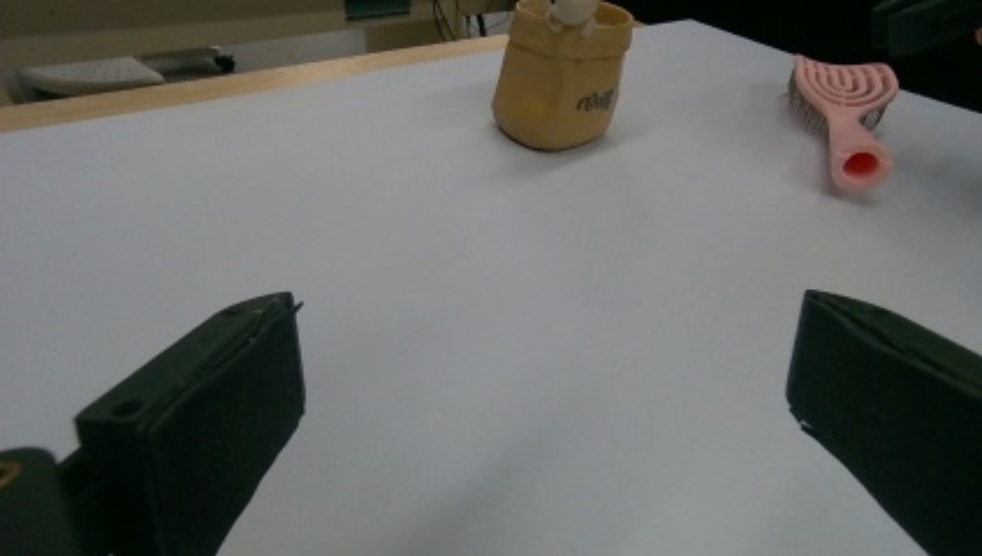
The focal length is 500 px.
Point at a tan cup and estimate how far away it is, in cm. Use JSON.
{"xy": [554, 103], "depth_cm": 30.8}
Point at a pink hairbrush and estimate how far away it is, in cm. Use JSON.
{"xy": [844, 96], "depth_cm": 38.3}
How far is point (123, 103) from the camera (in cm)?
36.9
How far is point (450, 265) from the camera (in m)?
0.238
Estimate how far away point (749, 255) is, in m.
0.266
